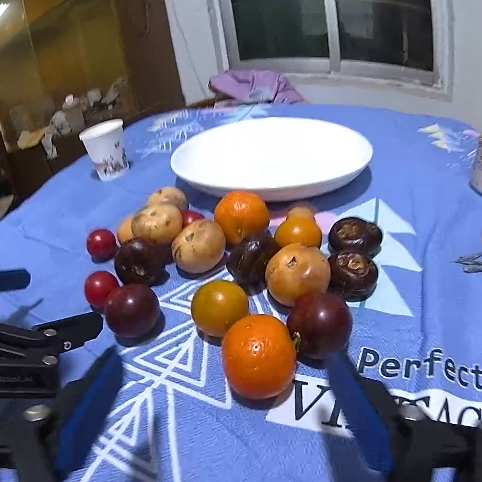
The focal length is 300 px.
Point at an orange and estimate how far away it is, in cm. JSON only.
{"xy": [258, 351], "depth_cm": 14.3}
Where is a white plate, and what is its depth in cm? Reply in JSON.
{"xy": [280, 159], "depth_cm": 38.7}
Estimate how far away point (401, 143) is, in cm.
41.2
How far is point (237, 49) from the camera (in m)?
1.302
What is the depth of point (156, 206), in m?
0.256
